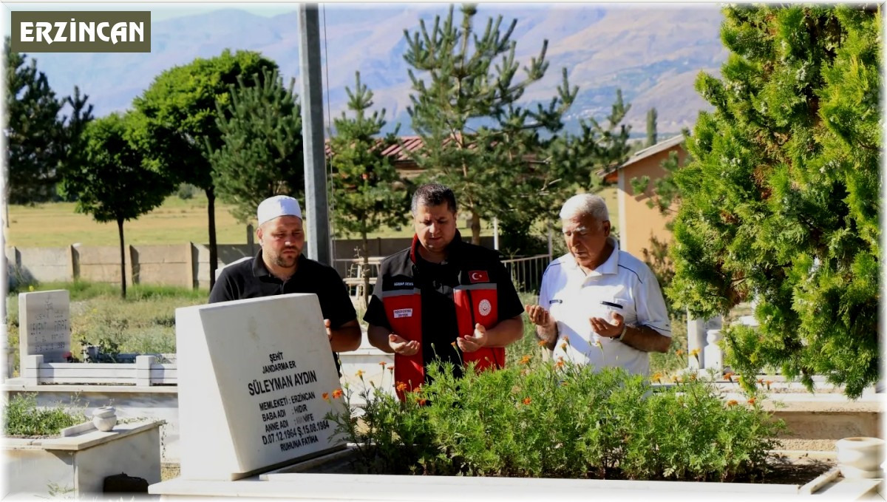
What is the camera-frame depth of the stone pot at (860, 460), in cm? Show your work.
Edges: (836, 457), (883, 457)
Actual size parallel to the image plane ≈ 18.0 cm
Size in pixels = 883 − 836 = 47 px
Focal length ≈ 1090 px
Distance = focal length × actual size ÷ size in pixels = 1090 × 18.0 ÷ 47 = 417.4 cm
